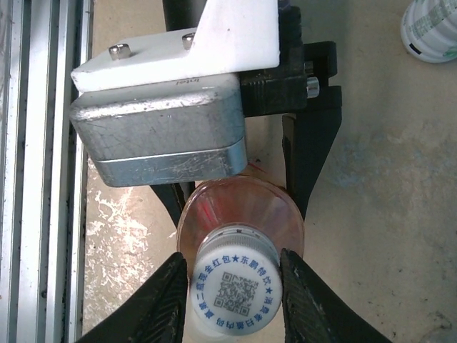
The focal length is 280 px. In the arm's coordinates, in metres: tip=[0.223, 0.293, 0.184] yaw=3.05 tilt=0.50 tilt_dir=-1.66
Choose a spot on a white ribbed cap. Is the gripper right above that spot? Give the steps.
White ribbed cap: at (236, 289)
Where the gripper would land: (232, 265)
Offset right in the picture ≈ 0.000 m
Offset up in the picture ≈ -0.005 m
Picture right, in the arm's axes = (cos(yaw), sin(yaw)) = (cos(3.05), sin(3.05)) = (-0.996, 0.091)
Picture up, in the arm's axes = (-sin(yaw), cos(yaw)) = (-0.091, -0.996)
Move = offset right × picture right + offset up × picture up = 0.000 × (-0.996, 0.091) + (-0.005) × (-0.091, -0.996) = (0.000, 0.005) m
New position = tip + move = (0.223, 0.293) + (0.000, 0.005) = (0.223, 0.298) m
Distance to move = √(0.000² + 0.005²) = 0.005 m
Lined up (within 0.02 m)? 0.005 < 0.02, so yes
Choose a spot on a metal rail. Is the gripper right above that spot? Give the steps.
Metal rail: at (43, 171)
Where the gripper would land: (232, 265)
Offset right in the picture ≈ -0.193 m
Offset up in the picture ≈ 0.034 m
Picture right, in the arm's axes = (cos(yaw), sin(yaw)) = (cos(3.05), sin(3.05)) = (-0.996, 0.091)
Picture up, in the arm's axes = (-sin(yaw), cos(yaw)) = (-0.091, -0.996)
Move = offset right × picture right + offset up × picture up = -0.193 × (-0.996, 0.091) + 0.034 × (-0.091, -0.996) = (0.189, -0.051) m
New position = tip + move = (0.223, 0.293) + (0.189, -0.051) = (0.412, 0.242) m
Distance to move = √(0.189² + (-0.051)²) = 0.196 m
Lined up (within 0.02 m)? 0.196 ≥ 0.02, so no
